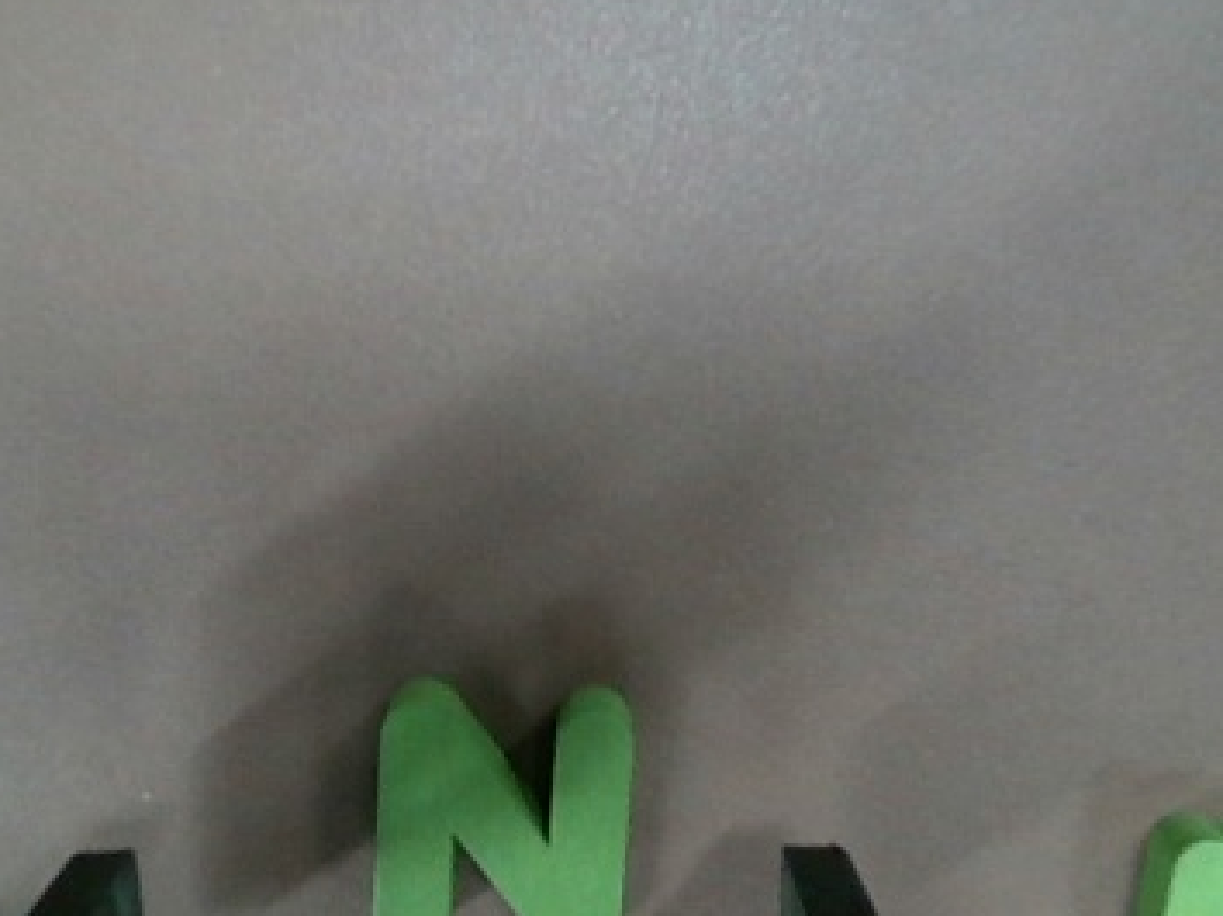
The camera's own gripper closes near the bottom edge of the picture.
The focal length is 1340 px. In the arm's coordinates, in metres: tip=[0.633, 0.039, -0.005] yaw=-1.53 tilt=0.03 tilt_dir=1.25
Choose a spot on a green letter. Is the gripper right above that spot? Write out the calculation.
Green letter: pixel (454, 796)
Going straight down, the gripper lands at: (462, 889)
Error right in the picture ~ 0.000 m
Error up in the picture ~ 0.015 m
Picture right, in the arm's axes = (cos(yaw), sin(yaw)) = (cos(-1.53), sin(-1.53)) = (0.041, -0.999)
Picture up, in the arm's axes = (-sin(yaw), cos(yaw)) = (0.999, 0.041)
Move = error right * picture right + error up * picture up = 0.000 * (0.041, -0.999) + 0.015 * (0.999, 0.041) = (0.015, 0.001) m
New position = tip + move = (0.633, 0.039) + (0.015, 0.001) = (0.648, 0.040) m
Length of the move = sqrt(0.015**2 + 0.001**2) = 0.015 m
Lined up (within 0.02 m)? 0.015 < 0.02, so yes
